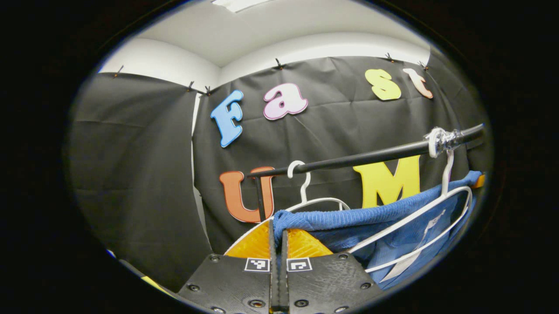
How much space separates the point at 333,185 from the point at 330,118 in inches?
12.43

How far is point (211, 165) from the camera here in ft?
2.136

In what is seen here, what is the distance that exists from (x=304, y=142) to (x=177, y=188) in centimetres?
64.4

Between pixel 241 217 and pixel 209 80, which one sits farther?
pixel 209 80

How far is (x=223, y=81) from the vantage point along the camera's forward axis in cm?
132.5

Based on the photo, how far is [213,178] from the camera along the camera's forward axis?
2.095 feet

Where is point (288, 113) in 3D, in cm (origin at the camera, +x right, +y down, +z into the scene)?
(3.7, -23.7, 59.2)

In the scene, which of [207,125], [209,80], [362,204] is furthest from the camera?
[209,80]

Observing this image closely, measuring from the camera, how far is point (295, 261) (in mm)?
61

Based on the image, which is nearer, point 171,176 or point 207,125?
point 171,176

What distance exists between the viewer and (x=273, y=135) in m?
0.594

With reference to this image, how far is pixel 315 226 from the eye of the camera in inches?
4.64

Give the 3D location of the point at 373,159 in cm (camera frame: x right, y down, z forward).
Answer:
(11.8, -0.1, 14.7)

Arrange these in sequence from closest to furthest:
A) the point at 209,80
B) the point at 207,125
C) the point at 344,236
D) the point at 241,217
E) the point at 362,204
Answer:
the point at 344,236 < the point at 362,204 < the point at 241,217 < the point at 207,125 < the point at 209,80

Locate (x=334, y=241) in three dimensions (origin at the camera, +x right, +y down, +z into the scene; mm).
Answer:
(60, 102, 121)

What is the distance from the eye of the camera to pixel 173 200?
495 millimetres

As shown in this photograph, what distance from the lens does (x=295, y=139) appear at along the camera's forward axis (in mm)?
569

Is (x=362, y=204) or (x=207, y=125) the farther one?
(x=207, y=125)

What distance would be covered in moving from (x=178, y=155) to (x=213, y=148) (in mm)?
200

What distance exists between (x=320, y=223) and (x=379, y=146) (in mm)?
528

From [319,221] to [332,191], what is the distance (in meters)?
0.421

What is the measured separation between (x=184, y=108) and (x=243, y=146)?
0.488m

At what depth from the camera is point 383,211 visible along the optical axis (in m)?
0.113
